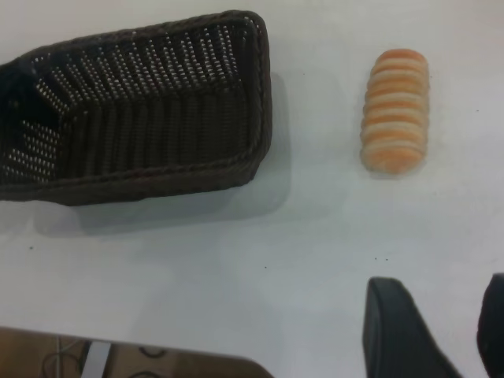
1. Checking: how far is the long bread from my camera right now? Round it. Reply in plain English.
In this image, the depth of the long bread is roughly 19 inches.
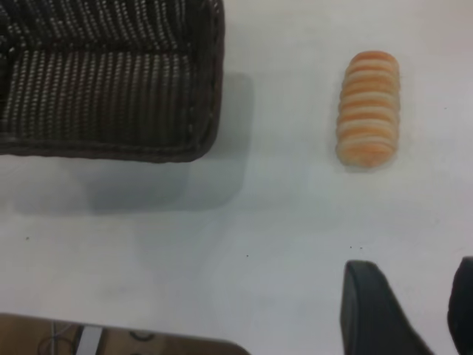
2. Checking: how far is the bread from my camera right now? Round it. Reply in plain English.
In this image, the depth of the bread is roughly 19 inches.
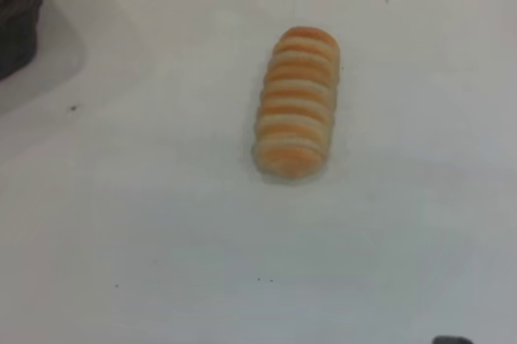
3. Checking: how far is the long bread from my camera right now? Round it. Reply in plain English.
In this image, the depth of the long bread is roughly 19 inches.
